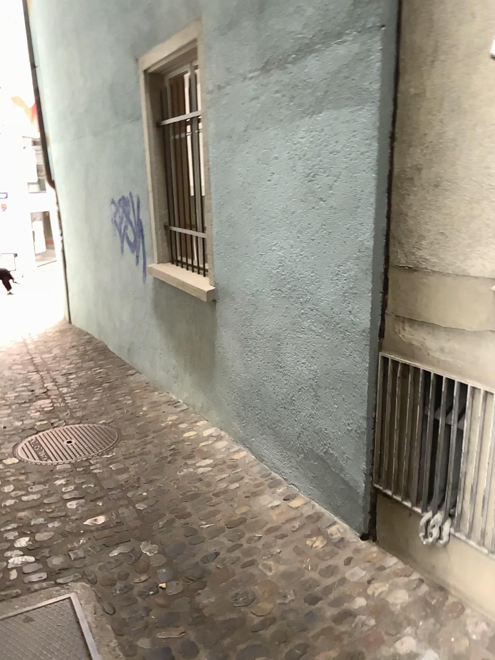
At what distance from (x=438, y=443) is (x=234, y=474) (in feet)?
4.85

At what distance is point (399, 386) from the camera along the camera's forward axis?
2.26 meters

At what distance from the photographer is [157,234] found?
4648mm

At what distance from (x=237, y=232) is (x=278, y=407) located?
1.07m

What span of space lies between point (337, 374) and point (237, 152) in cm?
144

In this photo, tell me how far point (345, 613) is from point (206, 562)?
2.20 ft

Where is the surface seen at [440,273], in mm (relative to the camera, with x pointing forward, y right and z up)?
(1975, 700, 178)

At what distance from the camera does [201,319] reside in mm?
4082

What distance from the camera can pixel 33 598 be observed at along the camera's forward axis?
2260mm

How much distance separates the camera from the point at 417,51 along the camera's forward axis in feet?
6.31

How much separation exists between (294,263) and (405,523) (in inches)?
51.0

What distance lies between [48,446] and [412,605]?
2682mm

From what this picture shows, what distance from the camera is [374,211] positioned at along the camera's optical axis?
7.00 ft

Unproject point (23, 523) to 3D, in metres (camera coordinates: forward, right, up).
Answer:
(2.85, -1.16, -1.04)

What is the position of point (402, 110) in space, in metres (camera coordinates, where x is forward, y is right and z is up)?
(2.02, 0.57, 0.78)

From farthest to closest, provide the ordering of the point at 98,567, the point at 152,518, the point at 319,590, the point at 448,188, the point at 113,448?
the point at 113,448 > the point at 152,518 > the point at 98,567 > the point at 319,590 > the point at 448,188

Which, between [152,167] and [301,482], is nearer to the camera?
[301,482]

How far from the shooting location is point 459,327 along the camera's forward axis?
1946 millimetres

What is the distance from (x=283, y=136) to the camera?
2.65 meters

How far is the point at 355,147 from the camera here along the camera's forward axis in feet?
7.09

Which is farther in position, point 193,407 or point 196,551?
point 193,407

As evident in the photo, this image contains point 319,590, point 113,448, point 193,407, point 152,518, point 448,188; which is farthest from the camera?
point 193,407

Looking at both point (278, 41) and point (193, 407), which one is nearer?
point (278, 41)
